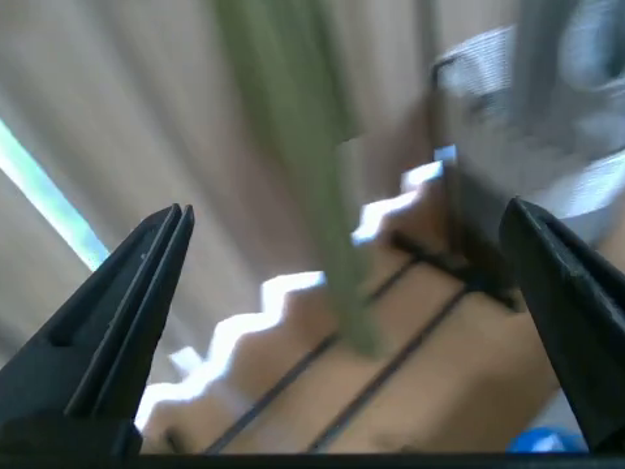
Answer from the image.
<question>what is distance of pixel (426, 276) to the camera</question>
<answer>104.6 cm.</answer>
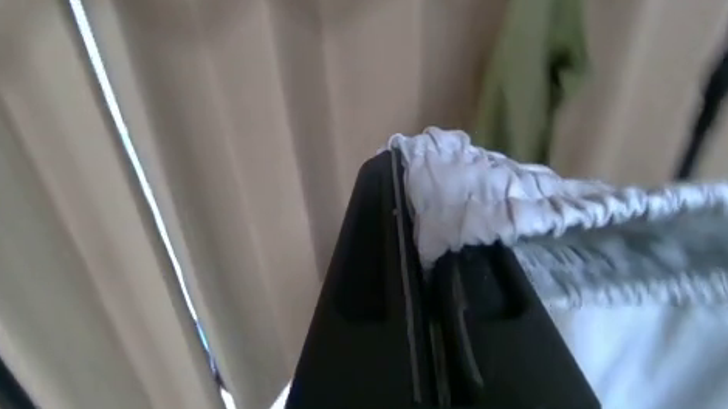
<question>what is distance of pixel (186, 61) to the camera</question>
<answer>53.8 cm.</answer>
